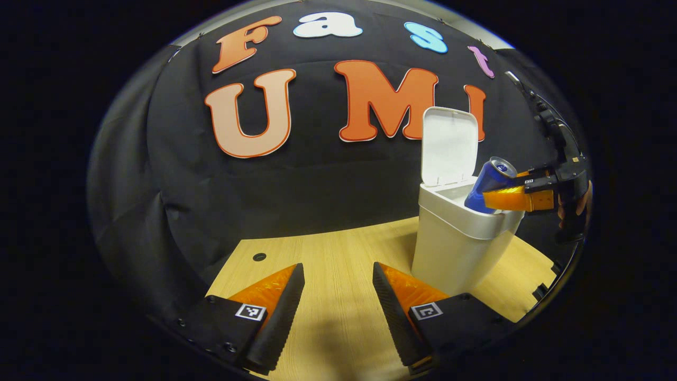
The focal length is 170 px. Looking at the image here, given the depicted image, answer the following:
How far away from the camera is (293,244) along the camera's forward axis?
579 millimetres

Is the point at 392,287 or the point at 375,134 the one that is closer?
the point at 392,287

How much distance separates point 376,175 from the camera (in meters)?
0.543

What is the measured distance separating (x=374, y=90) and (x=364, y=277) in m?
0.612

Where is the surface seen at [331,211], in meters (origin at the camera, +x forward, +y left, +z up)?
(0.577, 0.021, -0.072)

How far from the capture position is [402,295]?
8.4 cm

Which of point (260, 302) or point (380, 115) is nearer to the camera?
point (260, 302)

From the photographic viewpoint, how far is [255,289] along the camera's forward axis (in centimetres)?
8.9

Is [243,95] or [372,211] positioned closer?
[243,95]

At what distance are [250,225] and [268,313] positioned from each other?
0.567 metres

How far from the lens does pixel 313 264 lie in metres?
0.474

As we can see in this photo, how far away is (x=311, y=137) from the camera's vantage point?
0.457 metres

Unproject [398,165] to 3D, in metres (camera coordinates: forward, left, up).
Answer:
(0.529, -0.199, 0.106)

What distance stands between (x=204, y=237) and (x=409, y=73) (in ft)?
3.329

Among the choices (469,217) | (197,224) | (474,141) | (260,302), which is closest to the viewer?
(260,302)

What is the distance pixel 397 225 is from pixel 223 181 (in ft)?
2.188

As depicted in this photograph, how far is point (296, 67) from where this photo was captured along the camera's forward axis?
0.351 metres

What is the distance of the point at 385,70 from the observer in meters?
0.392

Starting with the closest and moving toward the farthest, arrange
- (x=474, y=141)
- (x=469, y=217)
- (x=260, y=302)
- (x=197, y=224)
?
(x=260, y=302) < (x=469, y=217) < (x=474, y=141) < (x=197, y=224)

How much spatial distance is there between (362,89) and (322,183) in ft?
1.162

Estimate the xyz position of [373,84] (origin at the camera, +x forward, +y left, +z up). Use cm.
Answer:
(40.5, -10.8, 37.5)

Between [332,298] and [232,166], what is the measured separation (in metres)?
0.513

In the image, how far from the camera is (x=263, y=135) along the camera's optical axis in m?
0.424
